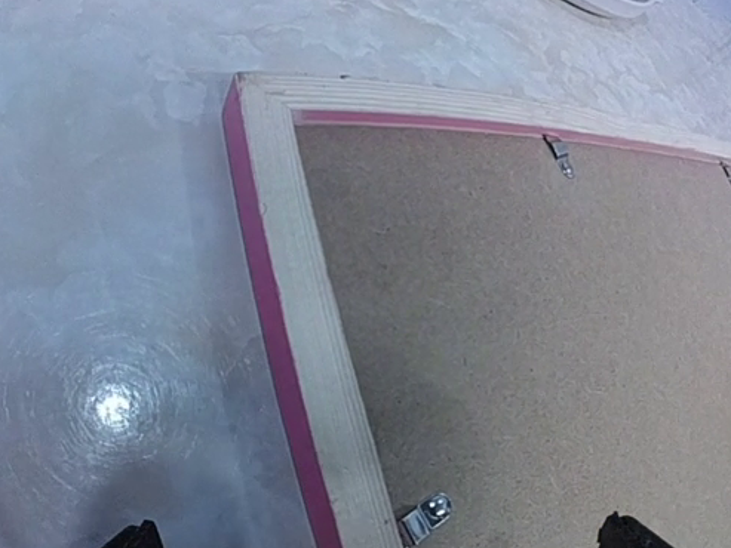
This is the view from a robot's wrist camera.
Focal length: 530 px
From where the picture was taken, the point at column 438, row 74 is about 0.201 m away.
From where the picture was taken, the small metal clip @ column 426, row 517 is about 0.124 m away.
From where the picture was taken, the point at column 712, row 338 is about 0.209 m away.
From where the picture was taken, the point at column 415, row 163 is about 0.166 m away.
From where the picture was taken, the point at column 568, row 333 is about 0.168 m away.
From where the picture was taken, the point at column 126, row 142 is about 0.137 m away.
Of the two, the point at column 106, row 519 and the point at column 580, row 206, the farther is the point at column 580, row 206.
